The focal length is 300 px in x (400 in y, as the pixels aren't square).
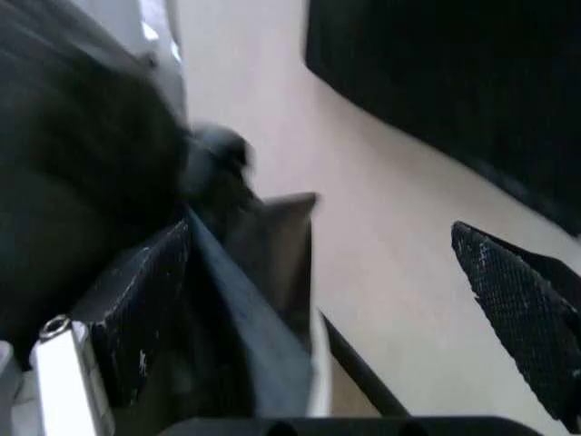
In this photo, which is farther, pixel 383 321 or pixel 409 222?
pixel 383 321

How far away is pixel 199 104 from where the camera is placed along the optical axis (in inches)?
27.14

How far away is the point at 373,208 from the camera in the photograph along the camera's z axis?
40.4 centimetres

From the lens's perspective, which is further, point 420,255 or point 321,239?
point 321,239

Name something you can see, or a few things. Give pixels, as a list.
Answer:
- bag (83,183)

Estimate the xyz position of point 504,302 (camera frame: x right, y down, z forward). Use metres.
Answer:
(0.067, 0.019, 0.091)

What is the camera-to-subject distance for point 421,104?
26.9 cm

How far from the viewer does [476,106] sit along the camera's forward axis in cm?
23.9

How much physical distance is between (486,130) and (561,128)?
0.045m

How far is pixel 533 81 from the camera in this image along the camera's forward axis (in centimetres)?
20.9

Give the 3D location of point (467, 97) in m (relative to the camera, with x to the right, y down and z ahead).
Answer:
(0.148, -0.075, 0.242)

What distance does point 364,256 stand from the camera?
1.459 ft

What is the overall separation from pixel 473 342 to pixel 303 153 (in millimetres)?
302

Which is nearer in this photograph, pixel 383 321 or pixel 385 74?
pixel 385 74

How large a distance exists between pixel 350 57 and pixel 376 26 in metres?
0.038

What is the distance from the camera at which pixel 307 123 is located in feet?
1.487

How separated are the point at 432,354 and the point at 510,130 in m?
0.257

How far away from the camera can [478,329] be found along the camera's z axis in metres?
0.335
